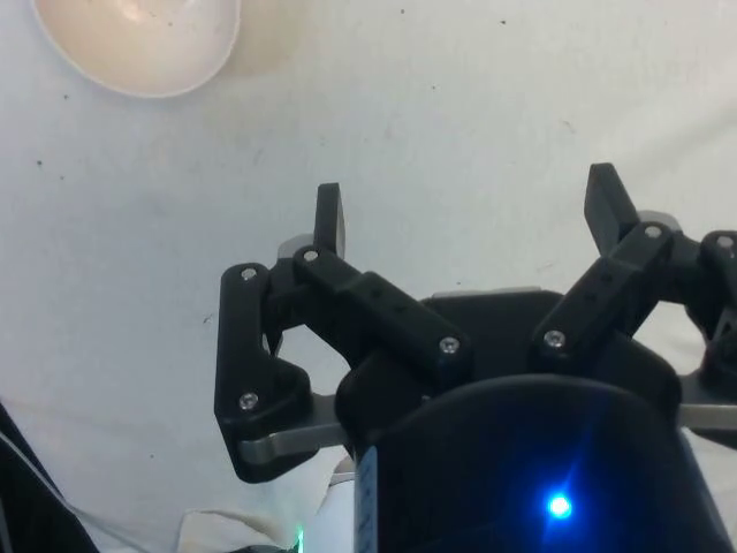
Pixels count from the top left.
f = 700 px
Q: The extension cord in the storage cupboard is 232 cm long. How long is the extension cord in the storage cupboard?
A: The extension cord is 232 cm long.
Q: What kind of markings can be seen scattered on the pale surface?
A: Small dark specks
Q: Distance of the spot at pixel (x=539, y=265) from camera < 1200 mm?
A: Yes
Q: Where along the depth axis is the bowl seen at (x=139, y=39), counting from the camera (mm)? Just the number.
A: 457
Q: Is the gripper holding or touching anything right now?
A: No, its fingers are open with nothing between them.
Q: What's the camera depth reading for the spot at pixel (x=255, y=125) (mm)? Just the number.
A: 512
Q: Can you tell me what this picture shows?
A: A black robotic gripper with a glowing blue light is open above a whitish surface, with part of a pale bowl at the upper left.
